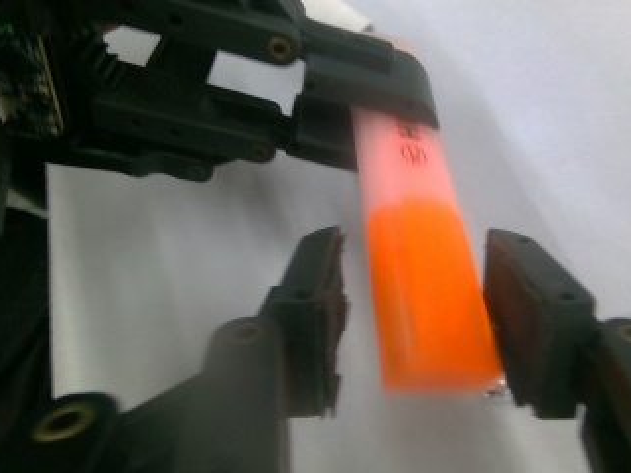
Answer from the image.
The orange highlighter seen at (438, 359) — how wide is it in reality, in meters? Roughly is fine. About 0.02 m.
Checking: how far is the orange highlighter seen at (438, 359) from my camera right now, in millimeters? 78 mm.
